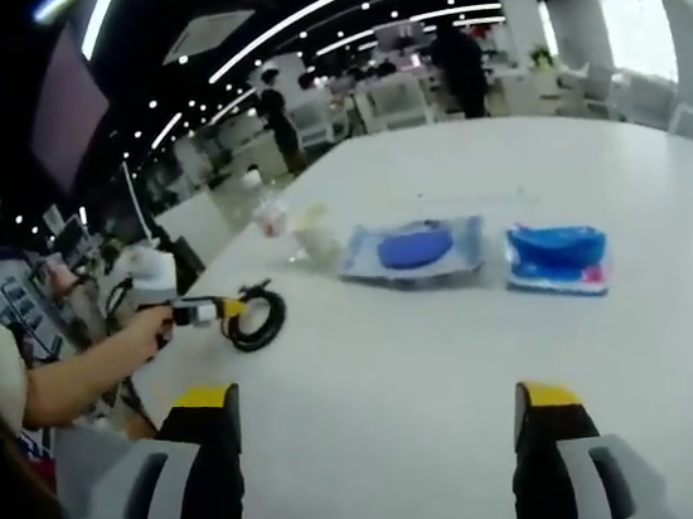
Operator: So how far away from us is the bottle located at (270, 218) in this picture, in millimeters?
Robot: 432
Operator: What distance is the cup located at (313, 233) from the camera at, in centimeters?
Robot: 40
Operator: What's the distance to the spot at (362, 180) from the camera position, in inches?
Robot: 26
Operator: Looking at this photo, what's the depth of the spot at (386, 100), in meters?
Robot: 2.15
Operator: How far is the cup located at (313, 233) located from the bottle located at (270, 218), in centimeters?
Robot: 9
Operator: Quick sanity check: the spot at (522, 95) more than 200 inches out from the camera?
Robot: No
